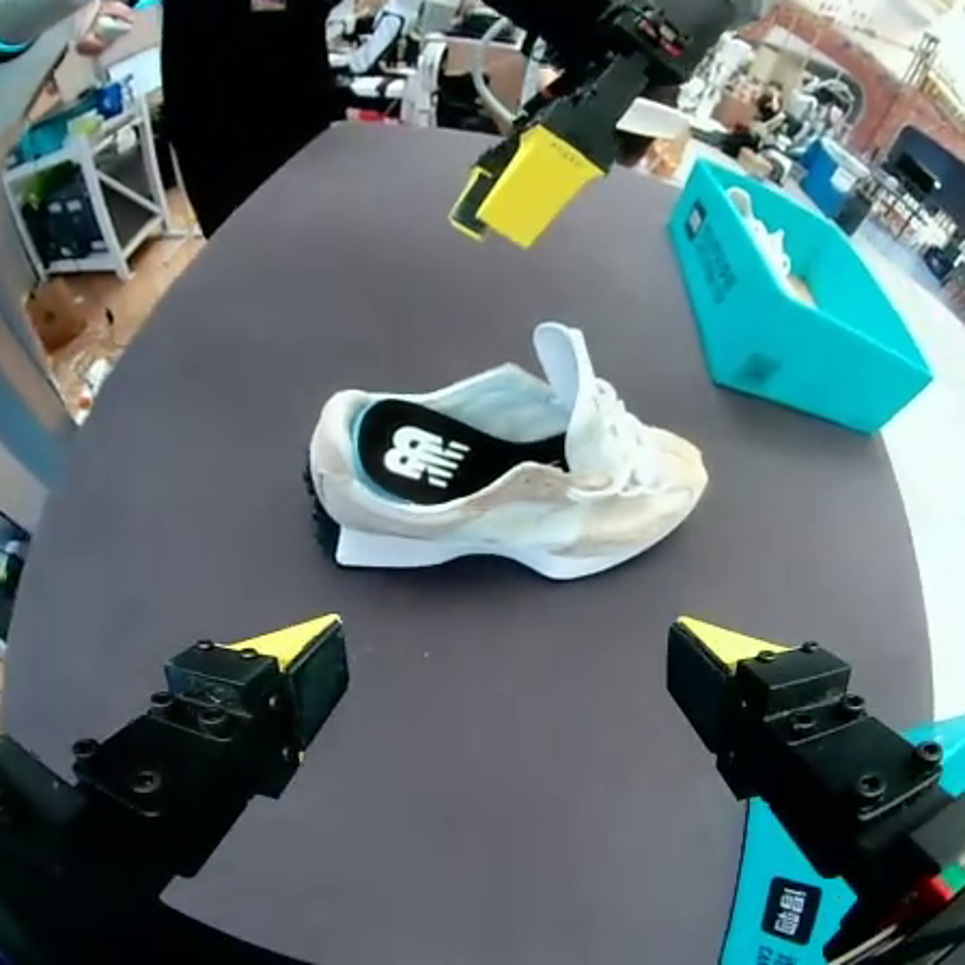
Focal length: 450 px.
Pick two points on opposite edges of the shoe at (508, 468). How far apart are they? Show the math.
Actual span: about 21.1 cm
Opposite edges: (338, 527), (640, 424)
Span in the image = sqrt((640 - 338)^2 + (527 - 424)^2) = 319 px
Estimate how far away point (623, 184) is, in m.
0.713
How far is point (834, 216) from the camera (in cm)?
343.7
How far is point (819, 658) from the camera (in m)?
0.067
